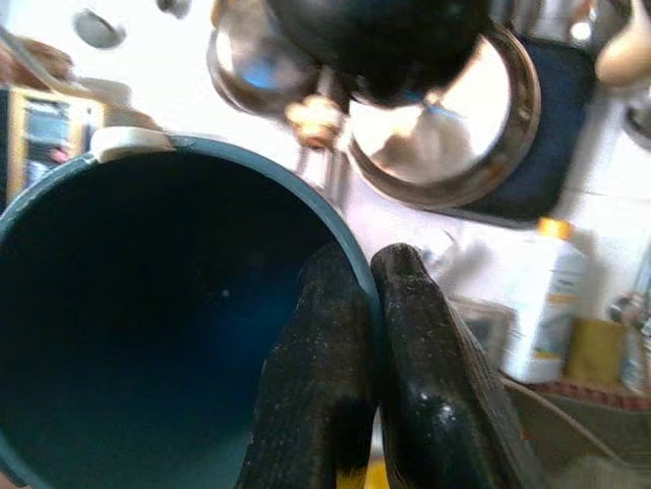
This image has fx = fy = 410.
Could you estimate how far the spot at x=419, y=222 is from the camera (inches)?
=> Approx. 25.3 inches.
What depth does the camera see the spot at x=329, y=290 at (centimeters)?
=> Approx. 7.1 centimeters.
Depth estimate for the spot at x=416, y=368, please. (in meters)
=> Approx. 0.057 meters.
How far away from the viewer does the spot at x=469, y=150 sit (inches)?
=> Approx. 21.1 inches.
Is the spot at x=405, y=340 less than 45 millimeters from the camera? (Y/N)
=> N.
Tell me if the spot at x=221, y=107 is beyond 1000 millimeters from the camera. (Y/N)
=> N.
